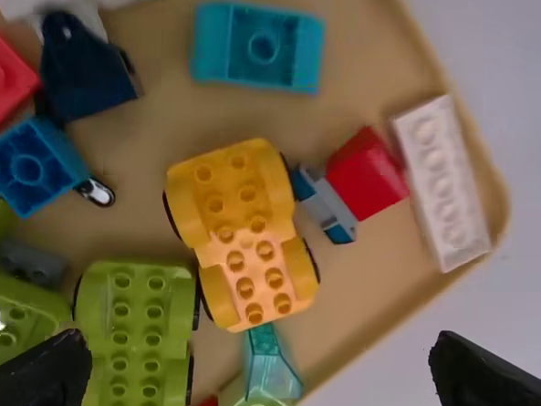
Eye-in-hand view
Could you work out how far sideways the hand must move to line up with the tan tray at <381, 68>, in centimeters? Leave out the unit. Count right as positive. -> 6.5
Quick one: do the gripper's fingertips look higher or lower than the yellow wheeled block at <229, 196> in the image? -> lower
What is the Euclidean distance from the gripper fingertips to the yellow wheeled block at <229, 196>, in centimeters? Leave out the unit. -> 9.0
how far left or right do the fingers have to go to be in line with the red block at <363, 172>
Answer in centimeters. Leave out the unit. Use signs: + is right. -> 5.1
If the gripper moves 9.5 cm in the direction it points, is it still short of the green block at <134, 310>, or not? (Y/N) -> N
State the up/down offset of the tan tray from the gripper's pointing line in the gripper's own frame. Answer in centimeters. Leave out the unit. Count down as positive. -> -6.3
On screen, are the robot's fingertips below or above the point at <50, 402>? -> above
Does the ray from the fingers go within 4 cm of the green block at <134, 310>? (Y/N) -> N
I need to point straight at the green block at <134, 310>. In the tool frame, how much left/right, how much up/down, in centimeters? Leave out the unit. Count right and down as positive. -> [-6.3, 4.8]
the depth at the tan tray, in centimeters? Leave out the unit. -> 18.5
